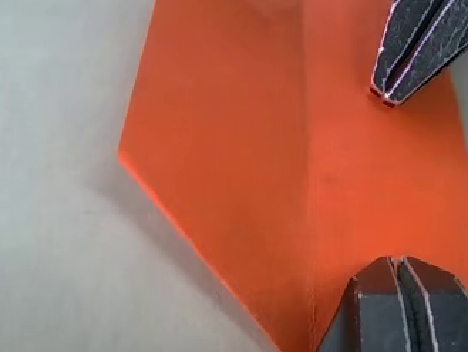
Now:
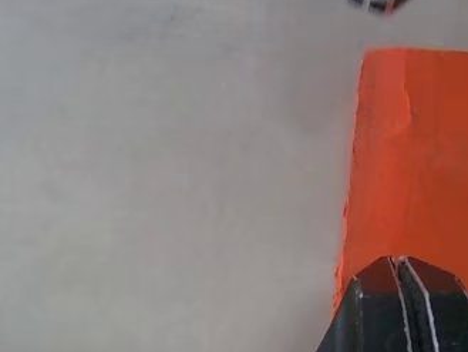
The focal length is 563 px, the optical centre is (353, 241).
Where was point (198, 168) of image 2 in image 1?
hidden
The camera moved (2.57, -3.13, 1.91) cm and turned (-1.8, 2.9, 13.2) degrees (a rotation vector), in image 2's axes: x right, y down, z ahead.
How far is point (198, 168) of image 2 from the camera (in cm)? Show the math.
Same point in image 1: hidden, so can't triangulate
Estimated depth ≈ 12.8 cm
